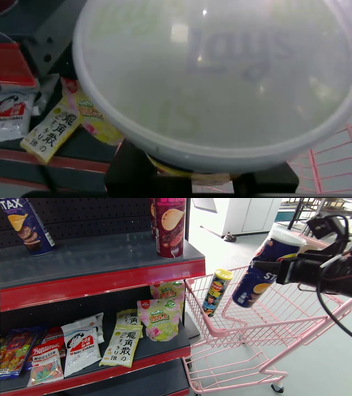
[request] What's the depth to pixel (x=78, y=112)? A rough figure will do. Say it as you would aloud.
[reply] forty-seven centimetres
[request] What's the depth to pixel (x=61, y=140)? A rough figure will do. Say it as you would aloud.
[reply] fifty-three centimetres
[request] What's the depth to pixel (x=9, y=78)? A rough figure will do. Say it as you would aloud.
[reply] seventeen centimetres
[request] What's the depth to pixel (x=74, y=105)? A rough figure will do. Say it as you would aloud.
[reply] forty-six centimetres
